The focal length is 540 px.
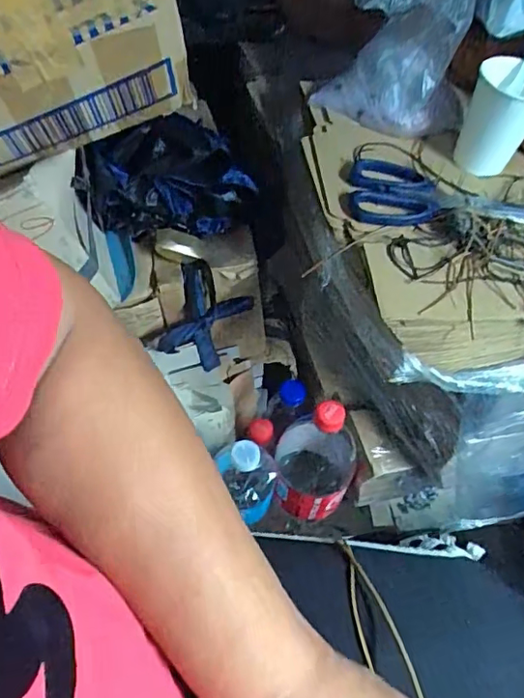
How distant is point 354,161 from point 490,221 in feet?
0.452

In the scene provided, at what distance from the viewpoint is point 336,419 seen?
1.800ft

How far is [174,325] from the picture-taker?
1.937 ft

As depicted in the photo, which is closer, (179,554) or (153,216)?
(179,554)

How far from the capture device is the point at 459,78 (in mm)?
641

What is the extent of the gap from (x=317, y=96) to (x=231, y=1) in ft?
0.913

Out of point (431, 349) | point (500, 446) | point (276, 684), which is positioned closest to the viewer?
point (276, 684)

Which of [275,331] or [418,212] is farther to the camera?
[275,331]

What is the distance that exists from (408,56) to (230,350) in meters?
0.360

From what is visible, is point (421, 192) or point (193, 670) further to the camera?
point (421, 192)

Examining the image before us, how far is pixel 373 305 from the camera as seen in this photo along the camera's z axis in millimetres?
449

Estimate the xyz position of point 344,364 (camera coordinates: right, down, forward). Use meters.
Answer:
(0.099, 0.019, 0.652)

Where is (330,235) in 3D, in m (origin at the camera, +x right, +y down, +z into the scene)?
(0.060, -0.100, 0.481)

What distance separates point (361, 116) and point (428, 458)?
37.1cm

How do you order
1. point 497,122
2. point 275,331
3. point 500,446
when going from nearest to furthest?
1. point 497,122
2. point 500,446
3. point 275,331

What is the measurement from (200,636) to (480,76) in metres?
0.496

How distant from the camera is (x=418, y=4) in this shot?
510 mm

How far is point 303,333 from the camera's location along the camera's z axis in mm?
667

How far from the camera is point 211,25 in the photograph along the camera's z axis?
77.1 cm

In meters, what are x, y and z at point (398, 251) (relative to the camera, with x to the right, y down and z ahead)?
(0.114, -0.081, 0.456)

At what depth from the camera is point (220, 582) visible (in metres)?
0.239

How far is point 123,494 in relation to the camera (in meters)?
0.233

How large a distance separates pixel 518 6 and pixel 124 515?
1.990 feet
